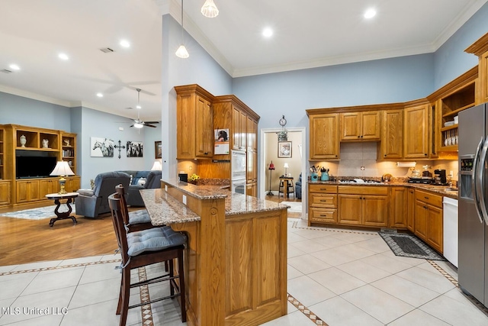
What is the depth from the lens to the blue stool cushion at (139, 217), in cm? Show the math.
Edge pixels: (128, 217), (149, 215)
True span across the view ≈ 23.1 cm
Span in pixels = √((149 - 128)² + (217 - 215)²) = 21 px
Focal length ≈ 230 px
Distance = focal length × true span / span in pixels = 230 × 23.1 / 21 = 253.0 cm
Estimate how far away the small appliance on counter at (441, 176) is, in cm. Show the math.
Edge pixels: (440, 169), (440, 184)
True span across the view ≈ 26.4 cm
Span in pixels = 184 - 169 = 15 px
Distance = focal length × true span / span in pixels = 230 × 26.4 / 15 = 404.8 cm
